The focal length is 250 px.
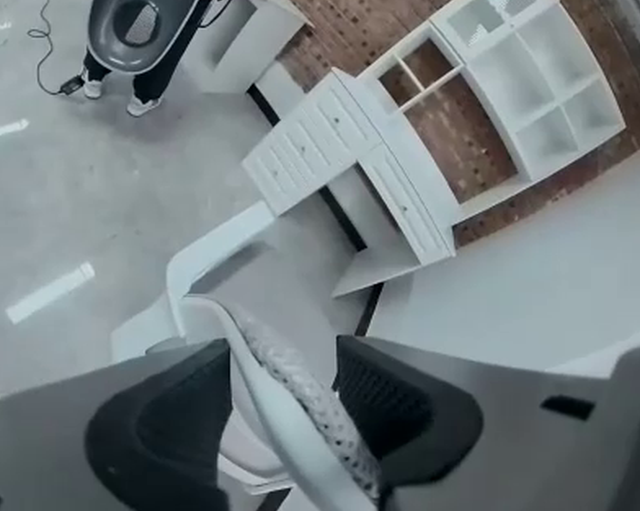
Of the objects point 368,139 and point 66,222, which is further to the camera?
point 368,139

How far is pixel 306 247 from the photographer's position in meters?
1.52

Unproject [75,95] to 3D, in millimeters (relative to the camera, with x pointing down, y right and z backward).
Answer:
(-683, -1076, -628)

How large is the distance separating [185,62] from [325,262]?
165.7cm

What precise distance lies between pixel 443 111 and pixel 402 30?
1.880ft

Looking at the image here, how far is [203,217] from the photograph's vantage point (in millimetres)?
1013

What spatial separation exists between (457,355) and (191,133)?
1.66m

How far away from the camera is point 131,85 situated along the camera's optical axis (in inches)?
33.92

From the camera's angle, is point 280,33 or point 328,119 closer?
point 328,119

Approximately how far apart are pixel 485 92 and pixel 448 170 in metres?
0.57

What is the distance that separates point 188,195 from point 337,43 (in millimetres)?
1391

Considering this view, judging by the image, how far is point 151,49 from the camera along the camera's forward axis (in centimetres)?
50.2

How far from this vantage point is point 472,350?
969mm

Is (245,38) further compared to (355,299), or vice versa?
(355,299)

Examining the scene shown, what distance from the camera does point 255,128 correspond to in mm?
1521

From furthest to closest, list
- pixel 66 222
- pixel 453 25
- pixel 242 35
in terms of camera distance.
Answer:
pixel 242 35 > pixel 453 25 > pixel 66 222

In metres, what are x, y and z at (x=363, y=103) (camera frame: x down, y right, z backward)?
(-0.659, 0.210, -0.966)

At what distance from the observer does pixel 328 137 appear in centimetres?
105.1

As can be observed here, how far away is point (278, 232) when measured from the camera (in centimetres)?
137.6

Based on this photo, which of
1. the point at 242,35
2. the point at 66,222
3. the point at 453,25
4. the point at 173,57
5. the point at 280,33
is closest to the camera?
the point at 66,222

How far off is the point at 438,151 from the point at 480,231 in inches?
24.58

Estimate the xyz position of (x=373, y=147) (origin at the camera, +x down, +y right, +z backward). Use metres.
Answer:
(-0.456, 0.239, -1.000)

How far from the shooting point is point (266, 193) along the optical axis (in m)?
1.35
